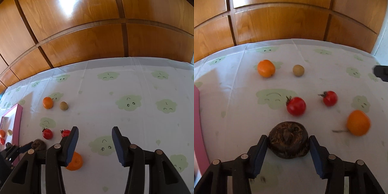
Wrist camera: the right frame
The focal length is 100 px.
The small beige fruit at pixel column 298, row 70 appears at a camera distance of 19 cm.
From the image, the width of the dark brown rough fruit at pixel column 288, row 144 is estimated at 5 cm.
